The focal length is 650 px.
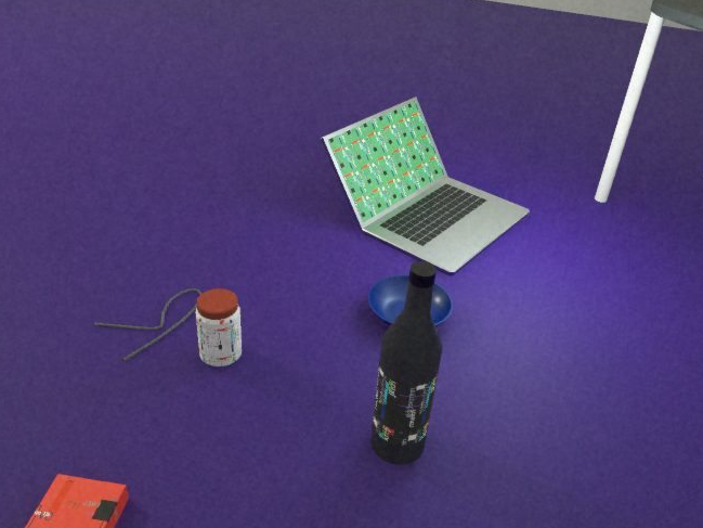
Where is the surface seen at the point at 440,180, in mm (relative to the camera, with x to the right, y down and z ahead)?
(213, -200, 1550)

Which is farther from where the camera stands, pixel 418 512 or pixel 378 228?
pixel 378 228

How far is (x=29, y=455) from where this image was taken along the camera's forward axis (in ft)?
2.839

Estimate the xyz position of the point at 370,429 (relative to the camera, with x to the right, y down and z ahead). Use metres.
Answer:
(0.028, 0.237, 0.936)

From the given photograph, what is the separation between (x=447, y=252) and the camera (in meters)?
1.301

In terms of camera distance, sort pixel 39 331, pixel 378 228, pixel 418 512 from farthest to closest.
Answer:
pixel 378 228 > pixel 39 331 > pixel 418 512

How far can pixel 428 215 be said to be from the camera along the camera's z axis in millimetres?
1413

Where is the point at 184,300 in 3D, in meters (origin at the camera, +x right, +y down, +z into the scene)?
(-0.294, 0.065, 1.145)

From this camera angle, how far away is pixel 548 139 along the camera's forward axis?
182.2 cm

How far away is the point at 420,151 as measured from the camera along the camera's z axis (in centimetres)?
151.5

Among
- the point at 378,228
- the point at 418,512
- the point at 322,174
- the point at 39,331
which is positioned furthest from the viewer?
the point at 322,174

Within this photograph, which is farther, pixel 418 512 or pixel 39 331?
pixel 39 331

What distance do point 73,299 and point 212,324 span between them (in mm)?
326

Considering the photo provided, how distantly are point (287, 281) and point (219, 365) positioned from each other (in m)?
0.251

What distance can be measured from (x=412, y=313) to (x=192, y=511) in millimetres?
369

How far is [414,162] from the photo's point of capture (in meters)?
1.494

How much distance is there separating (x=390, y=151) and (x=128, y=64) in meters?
1.138

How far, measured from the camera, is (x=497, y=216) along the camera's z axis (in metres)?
1.429

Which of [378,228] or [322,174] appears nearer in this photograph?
[378,228]

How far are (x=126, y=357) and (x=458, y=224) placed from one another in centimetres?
72.7

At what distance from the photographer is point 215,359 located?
1.003 meters

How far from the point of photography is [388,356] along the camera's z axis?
0.796m

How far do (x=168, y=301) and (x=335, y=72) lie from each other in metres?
1.295
